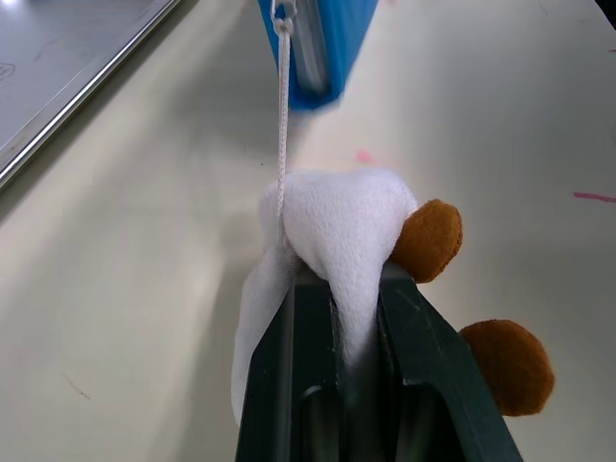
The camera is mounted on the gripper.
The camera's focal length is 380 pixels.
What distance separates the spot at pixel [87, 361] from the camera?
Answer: ~117 mm.
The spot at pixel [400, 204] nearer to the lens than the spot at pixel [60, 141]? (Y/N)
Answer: Y.
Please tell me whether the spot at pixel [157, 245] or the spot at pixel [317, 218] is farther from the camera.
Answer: The spot at pixel [157, 245].
